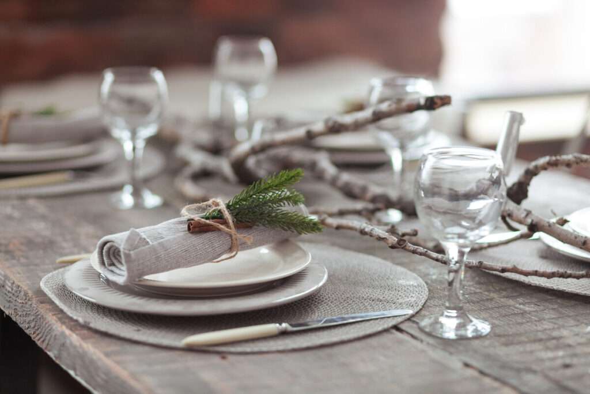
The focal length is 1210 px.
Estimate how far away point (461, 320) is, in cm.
114.1
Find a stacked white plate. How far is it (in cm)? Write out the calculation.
Location: (210, 284)
Endpoints: (68, 288), (326, 273)
Size in pixels = sqrt((326 - 68)**2 + (288 - 273)**2) = 258 px
True size ~ 25.0 cm
Distance = focal length * true size / size in pixels = 1210 * 25.0 / 258 = 117.2 cm
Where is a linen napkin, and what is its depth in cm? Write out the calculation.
Location: (171, 249)
Endpoints: (98, 258), (295, 233)
Size in pixels = sqrt((295 - 98)**2 + (258 - 233)**2) = 199 px
True size ~ 19.1 cm
Distance = focal length * true size / size in pixels = 1210 * 19.1 / 199 = 116.1 cm
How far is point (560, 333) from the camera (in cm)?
113.6
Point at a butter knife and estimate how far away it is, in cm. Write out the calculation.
Location: (283, 328)
Endpoints: (182, 342), (412, 311)
Size in pixels = sqrt((412 - 182)**2 + (342 - 311)**2) = 232 px
True size ~ 21.0 cm
Distance = focal length * true size / size in pixels = 1210 * 21.0 / 232 = 109.5 cm
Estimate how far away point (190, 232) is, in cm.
119.1
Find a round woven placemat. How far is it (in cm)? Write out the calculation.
Location: (333, 299)
Endpoints: (64, 311), (427, 293)
Size in pixels = sqrt((427 - 64)**2 + (311 - 293)**2) = 363 px
True size ~ 35.1 cm
Distance = focal length * true size / size in pixels = 1210 * 35.1 / 363 = 117.0 cm
